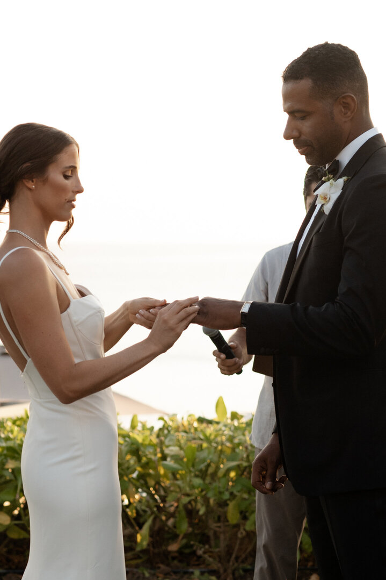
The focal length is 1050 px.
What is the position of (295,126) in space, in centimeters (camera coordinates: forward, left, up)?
(341, -32, 51)

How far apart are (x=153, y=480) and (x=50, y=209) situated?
146 inches

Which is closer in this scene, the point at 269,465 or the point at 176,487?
the point at 269,465

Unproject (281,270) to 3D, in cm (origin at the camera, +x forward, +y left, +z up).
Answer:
(510, -42, 9)

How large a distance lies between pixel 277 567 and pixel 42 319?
80.3 inches

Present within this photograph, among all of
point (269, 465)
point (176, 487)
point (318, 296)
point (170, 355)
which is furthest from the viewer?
point (170, 355)

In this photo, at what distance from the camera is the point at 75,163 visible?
12.2 feet

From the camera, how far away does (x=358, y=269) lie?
3114 millimetres

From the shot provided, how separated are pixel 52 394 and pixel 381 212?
1.24 metres

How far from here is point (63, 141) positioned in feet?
12.1

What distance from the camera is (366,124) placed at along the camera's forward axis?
345 centimetres

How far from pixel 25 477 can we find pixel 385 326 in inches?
52.7

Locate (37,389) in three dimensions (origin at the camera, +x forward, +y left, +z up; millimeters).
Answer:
(3550, 530, -338)

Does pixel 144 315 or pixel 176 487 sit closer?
pixel 144 315

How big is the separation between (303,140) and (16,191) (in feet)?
3.27

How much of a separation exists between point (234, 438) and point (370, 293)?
13.8ft

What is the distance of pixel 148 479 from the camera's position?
23.0 ft

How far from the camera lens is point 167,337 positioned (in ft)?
11.3

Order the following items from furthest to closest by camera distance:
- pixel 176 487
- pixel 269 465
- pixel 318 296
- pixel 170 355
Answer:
1. pixel 170 355
2. pixel 176 487
3. pixel 269 465
4. pixel 318 296

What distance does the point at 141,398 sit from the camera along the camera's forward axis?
32738 mm

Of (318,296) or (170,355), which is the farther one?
(170,355)

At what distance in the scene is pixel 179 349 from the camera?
60.7 m

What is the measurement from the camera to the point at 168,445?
7.26 m
